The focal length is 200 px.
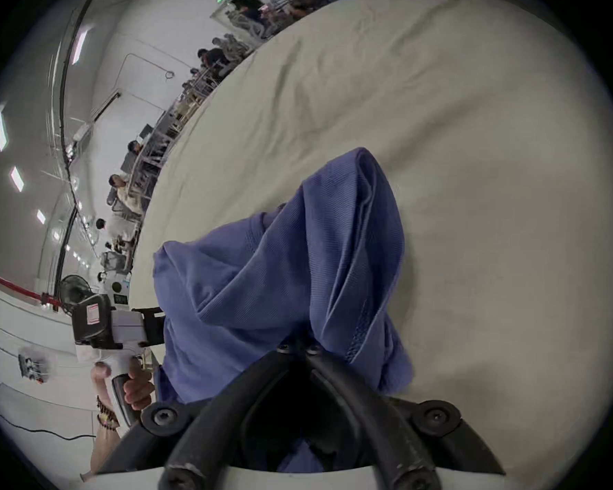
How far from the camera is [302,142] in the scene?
0.169m

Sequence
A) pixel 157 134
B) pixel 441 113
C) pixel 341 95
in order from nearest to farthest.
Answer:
pixel 441 113
pixel 341 95
pixel 157 134

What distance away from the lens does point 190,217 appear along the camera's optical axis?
0.304 meters

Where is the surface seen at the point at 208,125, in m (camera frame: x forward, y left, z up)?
(0.485, 0.300, 0.375)

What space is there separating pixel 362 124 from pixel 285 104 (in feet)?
0.470

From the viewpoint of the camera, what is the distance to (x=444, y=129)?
9.7 cm

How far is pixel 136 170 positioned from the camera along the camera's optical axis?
4.407ft

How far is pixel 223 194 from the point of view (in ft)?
0.789

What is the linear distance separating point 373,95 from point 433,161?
8.8 centimetres

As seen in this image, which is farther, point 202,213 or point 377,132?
point 202,213

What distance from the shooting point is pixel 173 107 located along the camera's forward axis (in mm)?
1695

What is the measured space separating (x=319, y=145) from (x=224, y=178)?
0.532 feet

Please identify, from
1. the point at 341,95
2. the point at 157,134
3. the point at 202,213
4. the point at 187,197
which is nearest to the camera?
the point at 341,95

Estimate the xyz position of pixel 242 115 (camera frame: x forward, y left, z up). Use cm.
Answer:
(30.3, 11.7, 24.4)

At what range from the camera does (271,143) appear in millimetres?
202

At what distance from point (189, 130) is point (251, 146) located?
35.02 inches

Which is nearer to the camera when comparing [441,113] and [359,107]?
[441,113]

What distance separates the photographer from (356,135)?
134 mm

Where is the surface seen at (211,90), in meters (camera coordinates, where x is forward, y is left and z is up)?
(3.668, 2.434, 4.065)

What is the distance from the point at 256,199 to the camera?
0.613 feet

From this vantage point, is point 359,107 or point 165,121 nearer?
point 359,107

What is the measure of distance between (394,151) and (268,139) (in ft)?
0.503

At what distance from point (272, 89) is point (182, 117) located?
5578 mm
